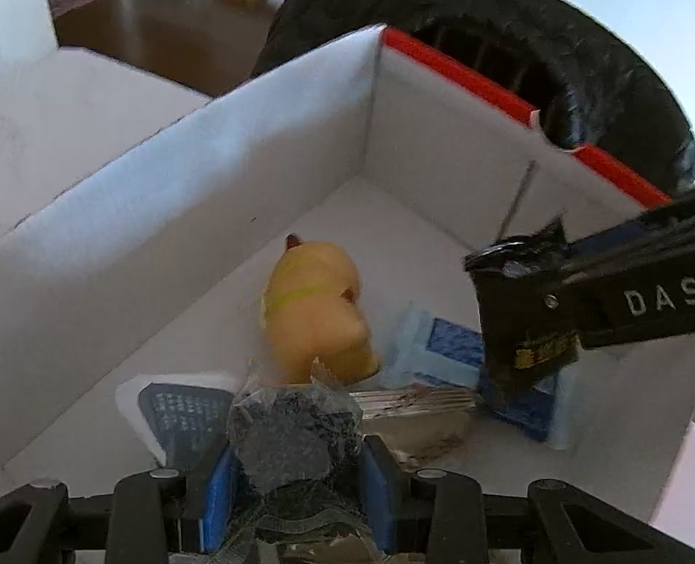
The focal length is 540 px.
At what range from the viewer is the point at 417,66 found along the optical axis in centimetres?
26.6

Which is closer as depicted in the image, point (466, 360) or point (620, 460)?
point (620, 460)

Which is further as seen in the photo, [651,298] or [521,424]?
[521,424]

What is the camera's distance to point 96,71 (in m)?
0.405

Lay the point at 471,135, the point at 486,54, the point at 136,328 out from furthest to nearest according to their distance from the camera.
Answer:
1. the point at 486,54
2. the point at 471,135
3. the point at 136,328

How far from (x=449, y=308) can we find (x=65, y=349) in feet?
0.652

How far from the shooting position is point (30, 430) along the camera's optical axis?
0.215 m

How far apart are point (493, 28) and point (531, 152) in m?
0.319

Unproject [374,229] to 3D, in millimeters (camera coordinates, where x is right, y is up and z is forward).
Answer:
(16, 31, 325)

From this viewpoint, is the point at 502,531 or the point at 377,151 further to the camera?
the point at 377,151

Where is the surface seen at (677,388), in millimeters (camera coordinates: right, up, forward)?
(130, -39, 182)

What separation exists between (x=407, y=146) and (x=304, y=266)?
0.106 metres

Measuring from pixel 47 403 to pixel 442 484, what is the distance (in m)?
0.197

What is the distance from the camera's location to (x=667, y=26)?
4.273 feet

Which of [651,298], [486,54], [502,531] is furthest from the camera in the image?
[486,54]

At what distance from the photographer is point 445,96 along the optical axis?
26.6 cm

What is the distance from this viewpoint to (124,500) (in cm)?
8.2

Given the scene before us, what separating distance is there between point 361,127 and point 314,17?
35.5cm

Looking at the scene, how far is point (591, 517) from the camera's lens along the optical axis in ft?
0.263

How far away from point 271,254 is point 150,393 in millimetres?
135

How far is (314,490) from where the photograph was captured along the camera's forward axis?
13.3cm

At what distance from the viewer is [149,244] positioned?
22.4 centimetres

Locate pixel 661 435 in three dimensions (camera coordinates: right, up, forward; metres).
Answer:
(0.115, -0.052, 0.167)
